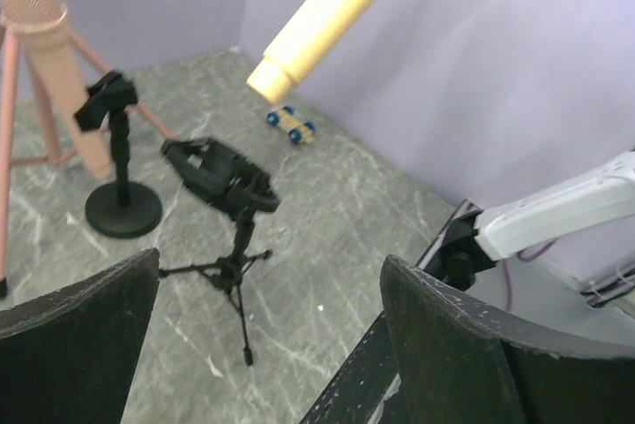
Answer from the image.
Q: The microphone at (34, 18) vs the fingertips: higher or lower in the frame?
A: Higher.
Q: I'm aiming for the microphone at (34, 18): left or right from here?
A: Left.
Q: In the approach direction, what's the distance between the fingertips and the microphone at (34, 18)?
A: 0.234m.
